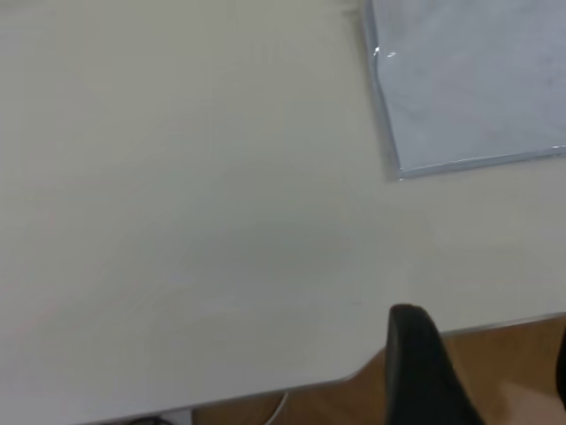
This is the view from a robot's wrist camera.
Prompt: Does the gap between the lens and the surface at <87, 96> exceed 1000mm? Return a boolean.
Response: false

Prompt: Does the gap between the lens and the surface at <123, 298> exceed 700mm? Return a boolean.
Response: false

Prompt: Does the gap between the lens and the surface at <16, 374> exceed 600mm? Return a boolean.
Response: false

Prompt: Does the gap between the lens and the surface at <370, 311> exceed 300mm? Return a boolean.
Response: true

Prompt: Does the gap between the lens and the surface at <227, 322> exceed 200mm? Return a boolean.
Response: true

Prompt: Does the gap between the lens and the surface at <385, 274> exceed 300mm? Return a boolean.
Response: true

